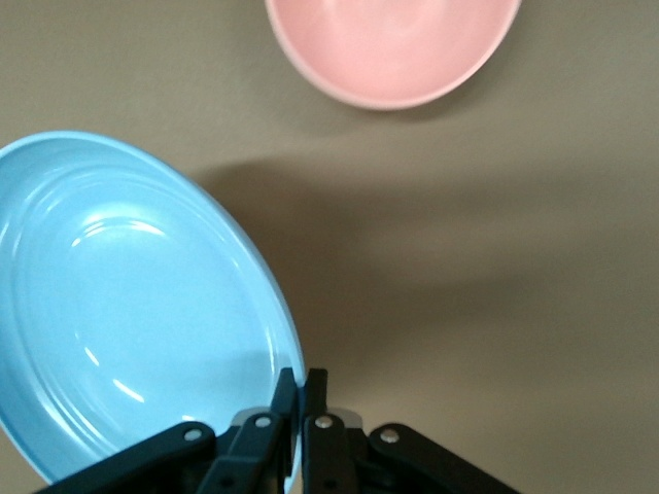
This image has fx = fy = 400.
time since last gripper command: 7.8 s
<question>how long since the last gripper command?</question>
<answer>7.8 s</answer>
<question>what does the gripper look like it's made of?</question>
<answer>black metal or plastic, with metal screws</answer>
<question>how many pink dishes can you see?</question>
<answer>just one</answer>
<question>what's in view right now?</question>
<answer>A shiny blue dish, a pink dish and a black gripper over a plain beige-grey surface.</answer>
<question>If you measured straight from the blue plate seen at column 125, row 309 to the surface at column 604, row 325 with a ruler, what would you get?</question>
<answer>Roughly 12.5 inches.</answer>
